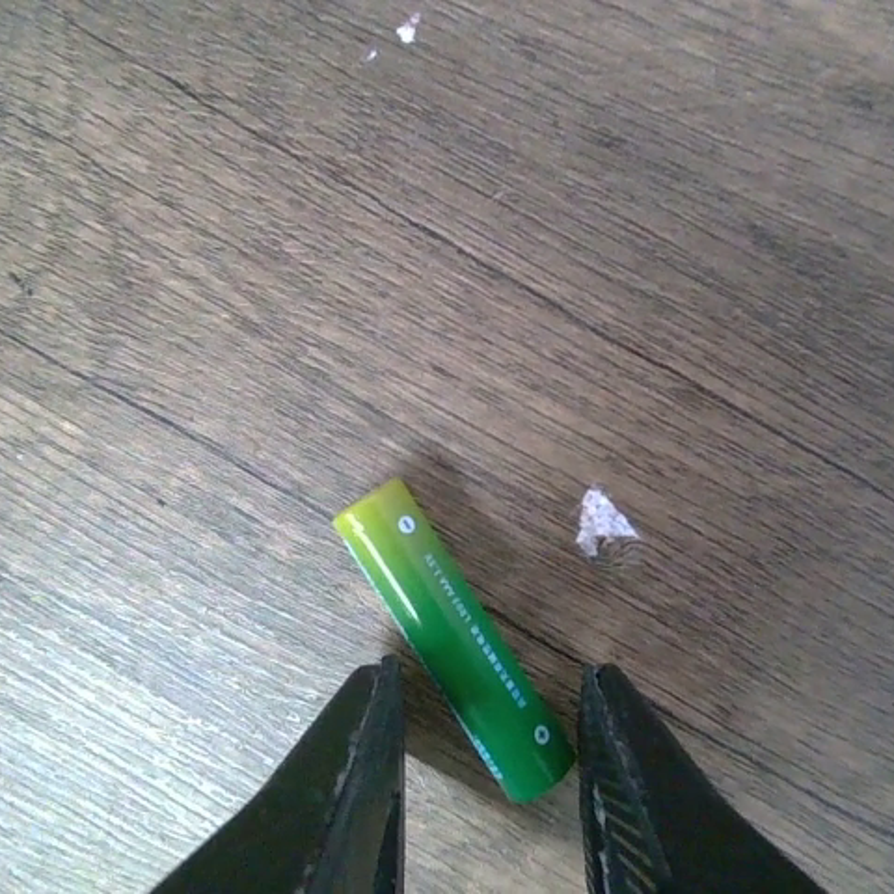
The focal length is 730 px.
<question>From end to end, how long is the green battery, in millimeters? Leave out the unit.</question>
<answer>43</answer>
<question>Checking: how far is the green battery from my camera right now, in millimeters? Leave out the unit.</question>
<answer>89</answer>
